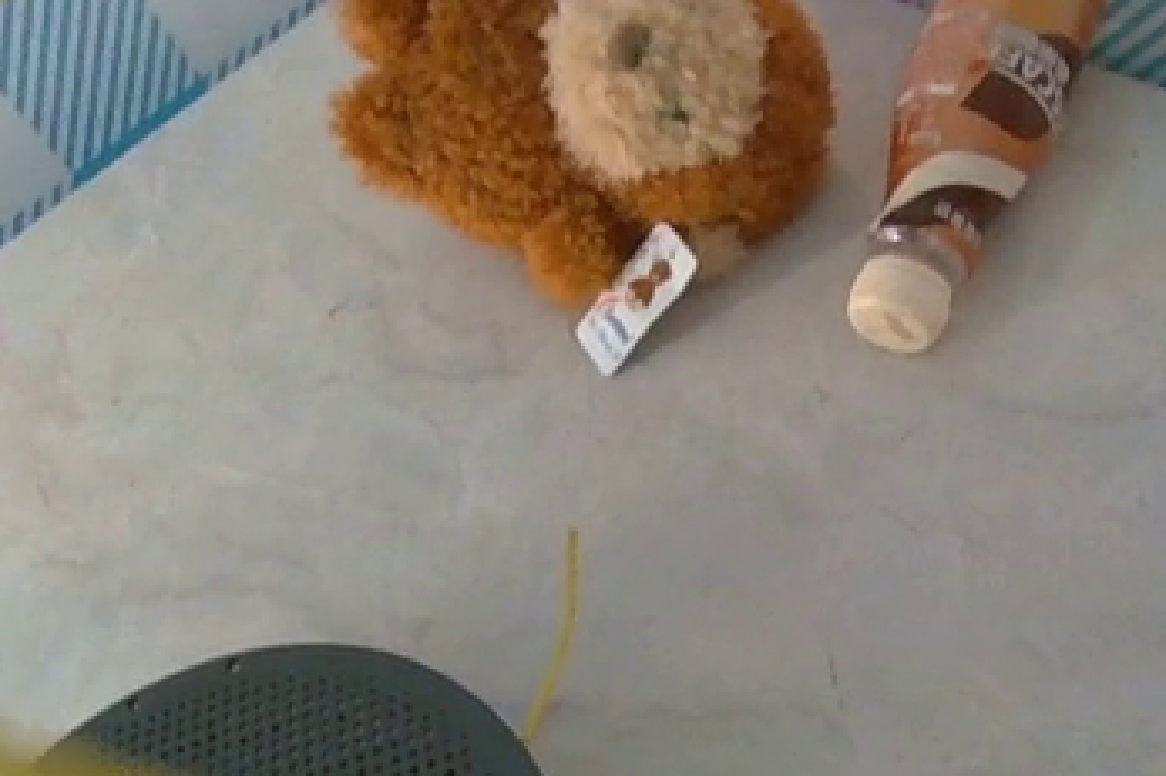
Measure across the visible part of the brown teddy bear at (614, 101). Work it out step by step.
Physical size ≈ 18.2 cm
Edge pixels: (350, 156), (824, 59)
Size in pixels = sqrt((824 - 350)^2 + (156 - 59)^2) = 484 px
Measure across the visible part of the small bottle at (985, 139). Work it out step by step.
Physical size ≈ 5.2 cm
Edge pixels: (899, 106), (1040, 161)
Size in pixels = sqrt((1040 - 899)^2 + (161 - 106)^2) = 151 px
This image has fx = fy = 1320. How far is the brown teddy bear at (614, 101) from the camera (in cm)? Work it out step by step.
Distance from the camera = focal length * physical size / size in pixels = 1320 * 18.2 / 484 = 49.6 cm
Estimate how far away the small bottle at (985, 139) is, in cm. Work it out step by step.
Distance from the camera = focal length * physical size / size in pixels = 1320 * 5.2 / 151 = 45.5 cm
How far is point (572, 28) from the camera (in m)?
0.448
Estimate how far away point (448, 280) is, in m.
0.541
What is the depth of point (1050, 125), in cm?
45.3
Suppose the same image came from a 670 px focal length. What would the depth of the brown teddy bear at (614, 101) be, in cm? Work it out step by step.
Distance from the camera = focal length * physical size / size in pixels = 670 * 18.2 / 484 = 25.2 cm
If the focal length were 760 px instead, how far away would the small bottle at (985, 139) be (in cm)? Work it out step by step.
Distance from the camera = focal length * physical size / size in pixels = 760 * 5.2 / 151 = 26.2 cm
